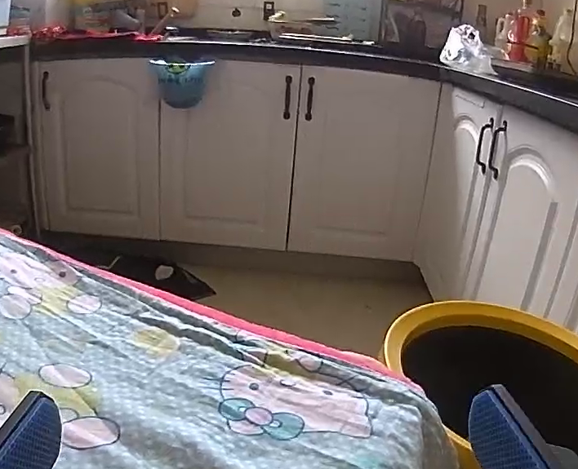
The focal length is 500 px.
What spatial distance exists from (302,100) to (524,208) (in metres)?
0.77

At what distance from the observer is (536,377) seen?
0.51 meters

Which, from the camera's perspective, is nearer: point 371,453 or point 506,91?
point 371,453

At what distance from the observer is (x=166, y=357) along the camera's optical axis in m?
0.33

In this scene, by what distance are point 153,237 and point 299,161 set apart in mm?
543

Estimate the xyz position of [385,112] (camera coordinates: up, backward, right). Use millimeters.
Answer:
(361, -1445, 288)

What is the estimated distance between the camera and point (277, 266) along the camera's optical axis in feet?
5.43

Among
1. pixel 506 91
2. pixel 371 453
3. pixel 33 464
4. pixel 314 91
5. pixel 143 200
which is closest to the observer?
pixel 33 464

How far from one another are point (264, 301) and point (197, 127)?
560 mm

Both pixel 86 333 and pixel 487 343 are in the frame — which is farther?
pixel 487 343

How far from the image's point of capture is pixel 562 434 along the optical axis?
46.3 centimetres

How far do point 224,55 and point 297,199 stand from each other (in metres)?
0.49

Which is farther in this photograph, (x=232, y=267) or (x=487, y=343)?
(x=232, y=267)

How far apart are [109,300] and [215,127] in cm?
114.9

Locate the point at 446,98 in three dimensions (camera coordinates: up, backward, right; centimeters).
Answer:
(39.3, -136.4, 45.5)

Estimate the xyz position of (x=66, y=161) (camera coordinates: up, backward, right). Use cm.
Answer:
(24.7, -151.6, -71.9)

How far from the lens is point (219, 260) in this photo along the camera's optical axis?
5.438 feet

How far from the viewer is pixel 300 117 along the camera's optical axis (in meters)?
1.46

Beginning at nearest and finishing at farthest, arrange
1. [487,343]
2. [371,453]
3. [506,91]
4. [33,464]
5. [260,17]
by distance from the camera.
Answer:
1. [33,464]
2. [371,453]
3. [487,343]
4. [506,91]
5. [260,17]

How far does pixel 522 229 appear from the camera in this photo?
0.87 meters

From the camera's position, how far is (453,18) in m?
1.73

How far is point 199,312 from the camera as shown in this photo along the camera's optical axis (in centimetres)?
39.1

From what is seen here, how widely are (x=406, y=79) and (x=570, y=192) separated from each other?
2.646ft
